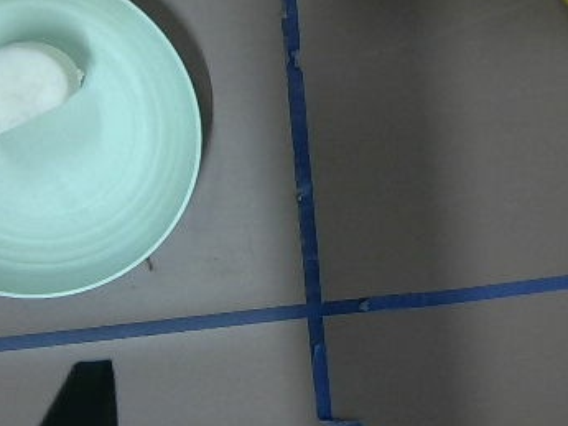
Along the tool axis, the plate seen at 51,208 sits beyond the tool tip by 31cm.
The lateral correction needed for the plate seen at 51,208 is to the left.
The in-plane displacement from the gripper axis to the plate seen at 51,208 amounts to 16cm left and 4cm down.
